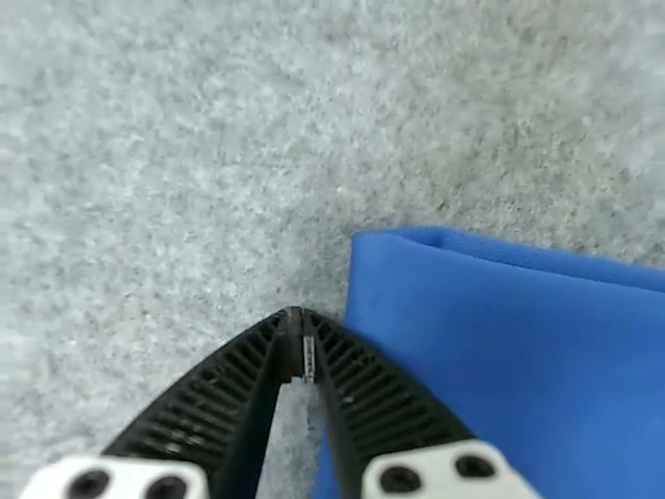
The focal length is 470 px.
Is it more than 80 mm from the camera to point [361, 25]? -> yes
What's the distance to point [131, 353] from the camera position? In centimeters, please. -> 12.6 cm
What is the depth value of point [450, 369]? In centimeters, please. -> 12.4 cm
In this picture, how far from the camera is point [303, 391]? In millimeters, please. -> 134 mm
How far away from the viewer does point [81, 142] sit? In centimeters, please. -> 11.4 cm
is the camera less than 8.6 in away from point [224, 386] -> yes
